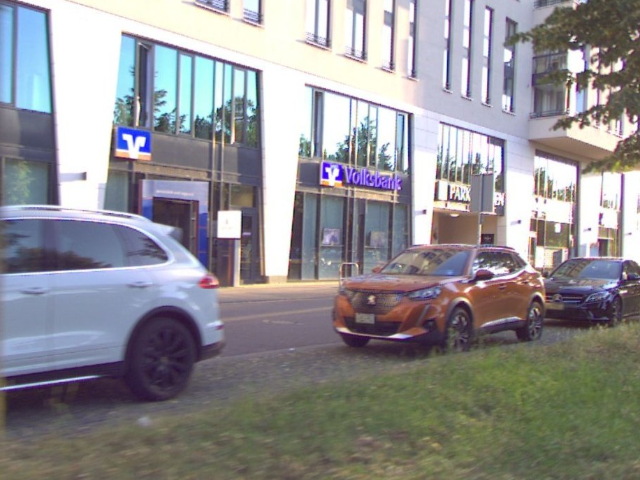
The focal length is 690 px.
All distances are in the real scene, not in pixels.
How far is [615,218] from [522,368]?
46.0 m

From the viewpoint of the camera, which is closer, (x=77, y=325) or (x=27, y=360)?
(x=27, y=360)

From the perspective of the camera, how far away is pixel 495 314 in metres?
10.3

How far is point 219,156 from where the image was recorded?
71.6 feet

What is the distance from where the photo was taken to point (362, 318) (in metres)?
9.79

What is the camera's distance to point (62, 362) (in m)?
5.37

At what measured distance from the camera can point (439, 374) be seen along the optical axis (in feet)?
23.8

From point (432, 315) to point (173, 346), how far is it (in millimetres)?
4060

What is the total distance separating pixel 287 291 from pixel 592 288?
781cm

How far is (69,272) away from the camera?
5.52 metres

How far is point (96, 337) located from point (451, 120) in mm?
28847

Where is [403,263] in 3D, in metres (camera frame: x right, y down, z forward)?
(1.23, 0.35, 10.85)

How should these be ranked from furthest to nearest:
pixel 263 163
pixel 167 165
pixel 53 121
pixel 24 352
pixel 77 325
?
pixel 263 163 → pixel 167 165 → pixel 53 121 → pixel 77 325 → pixel 24 352

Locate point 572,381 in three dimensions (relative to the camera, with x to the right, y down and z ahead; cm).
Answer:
(253, 139, 749)

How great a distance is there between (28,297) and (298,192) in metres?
19.8

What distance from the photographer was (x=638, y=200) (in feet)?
174

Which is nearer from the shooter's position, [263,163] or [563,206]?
[263,163]

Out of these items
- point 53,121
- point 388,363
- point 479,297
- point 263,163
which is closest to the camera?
point 388,363

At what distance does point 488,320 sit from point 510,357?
1758 mm

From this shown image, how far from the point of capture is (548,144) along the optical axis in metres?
41.1

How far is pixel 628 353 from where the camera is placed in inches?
369

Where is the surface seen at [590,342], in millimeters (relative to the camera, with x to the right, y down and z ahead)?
(3688, 1371, 10251)

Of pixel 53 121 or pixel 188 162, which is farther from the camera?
pixel 188 162
